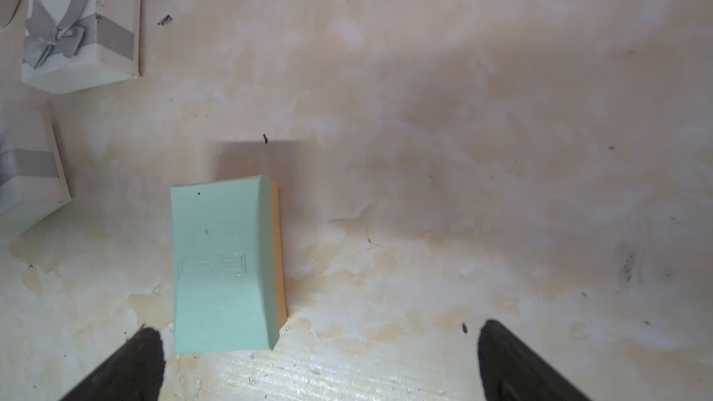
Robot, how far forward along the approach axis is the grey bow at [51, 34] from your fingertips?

16.6 cm

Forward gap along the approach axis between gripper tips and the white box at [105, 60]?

15.3 cm

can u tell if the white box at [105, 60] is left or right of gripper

left

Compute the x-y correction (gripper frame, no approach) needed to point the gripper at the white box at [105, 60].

left: 14.3 cm, then up: 4.7 cm

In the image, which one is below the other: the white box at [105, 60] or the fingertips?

the fingertips

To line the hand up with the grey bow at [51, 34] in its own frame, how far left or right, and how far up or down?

left: 18.4 cm, then up: 6.0 cm

